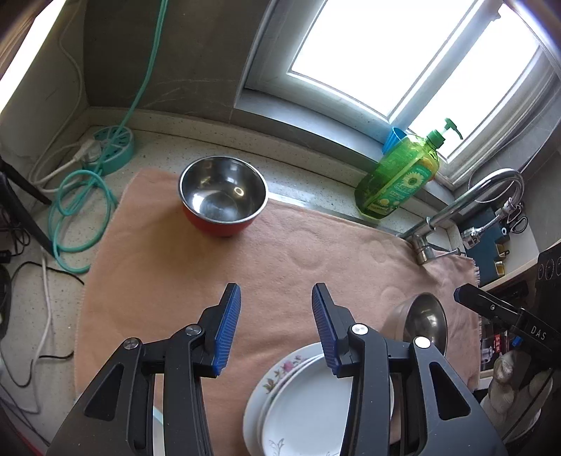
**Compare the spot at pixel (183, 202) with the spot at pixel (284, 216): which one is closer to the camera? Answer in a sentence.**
Of the spot at pixel (183, 202) and the spot at pixel (284, 216), the one in front from the camera's view is the spot at pixel (183, 202).

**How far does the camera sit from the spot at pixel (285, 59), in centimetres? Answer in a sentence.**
The spot at pixel (285, 59) is at a depth of 34.8 cm.

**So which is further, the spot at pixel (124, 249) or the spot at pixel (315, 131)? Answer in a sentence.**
Between the spot at pixel (315, 131) and the spot at pixel (124, 249), the one that lies farther from the camera is the spot at pixel (315, 131).

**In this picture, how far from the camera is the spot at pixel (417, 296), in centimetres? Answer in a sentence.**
Along the camera's viewing axis, the spot at pixel (417, 296) is 25.2 cm out.

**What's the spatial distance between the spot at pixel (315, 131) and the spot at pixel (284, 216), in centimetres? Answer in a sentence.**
Going straight from the spot at pixel (315, 131) to the spot at pixel (284, 216) covers 20.4 cm.

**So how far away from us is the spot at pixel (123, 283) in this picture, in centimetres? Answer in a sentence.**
The camera sees the spot at pixel (123, 283) at a depth of 20.1 cm.

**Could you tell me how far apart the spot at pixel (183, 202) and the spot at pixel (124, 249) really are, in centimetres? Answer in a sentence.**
The distance from the spot at pixel (183, 202) to the spot at pixel (124, 249) is 10.1 cm.

